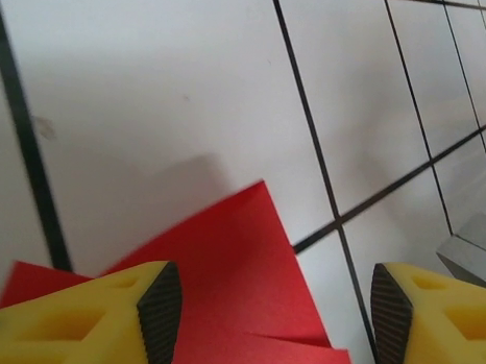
[request] does the gripper's pointing line pass within 0.01 meters of the paper located at (235, 265)
[reply] no
